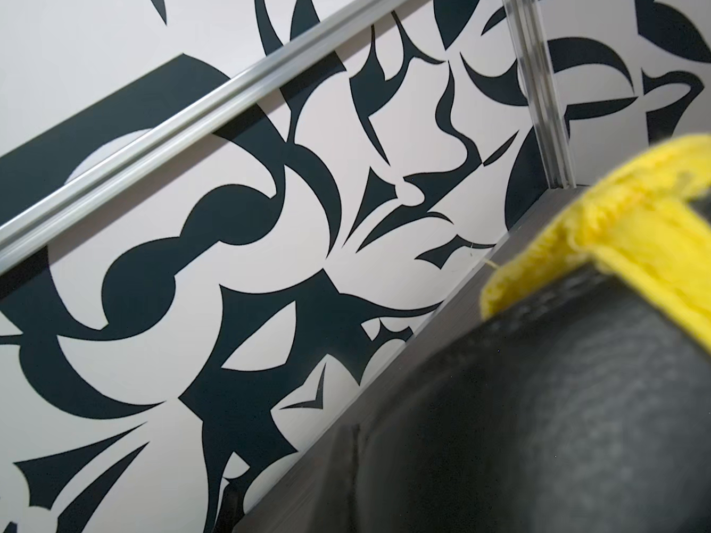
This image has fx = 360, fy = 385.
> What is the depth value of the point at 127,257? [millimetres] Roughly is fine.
Around 380 mm.
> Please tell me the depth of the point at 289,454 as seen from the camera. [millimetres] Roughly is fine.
Around 530 mm.
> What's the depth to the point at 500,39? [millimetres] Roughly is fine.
Around 570 mm.
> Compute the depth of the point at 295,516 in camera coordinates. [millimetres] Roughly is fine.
Around 454 mm.
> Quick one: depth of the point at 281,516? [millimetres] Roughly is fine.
Around 463 mm.
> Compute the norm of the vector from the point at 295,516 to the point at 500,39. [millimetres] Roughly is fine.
Around 720 mm.
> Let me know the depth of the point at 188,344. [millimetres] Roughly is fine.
Around 433 mm.
